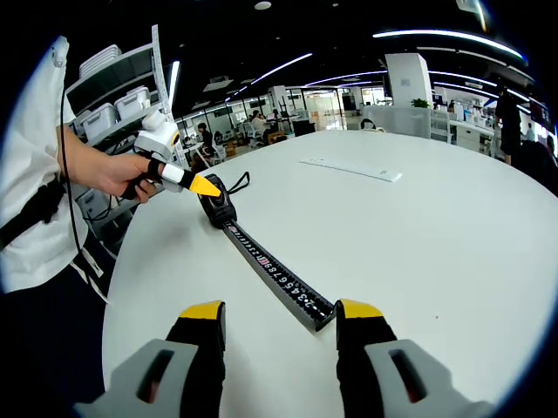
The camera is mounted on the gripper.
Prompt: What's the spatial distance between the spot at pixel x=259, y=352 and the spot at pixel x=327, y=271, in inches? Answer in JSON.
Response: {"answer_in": 4.2}

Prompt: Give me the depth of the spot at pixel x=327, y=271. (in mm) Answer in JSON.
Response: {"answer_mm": 186}

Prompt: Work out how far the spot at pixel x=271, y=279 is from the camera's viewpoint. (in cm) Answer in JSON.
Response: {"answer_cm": 17.7}

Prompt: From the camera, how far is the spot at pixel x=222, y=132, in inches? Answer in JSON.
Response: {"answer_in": 204.2}

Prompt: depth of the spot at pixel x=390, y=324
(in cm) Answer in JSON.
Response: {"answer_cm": 11.6}

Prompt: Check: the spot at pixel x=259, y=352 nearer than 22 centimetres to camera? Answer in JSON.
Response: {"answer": true}

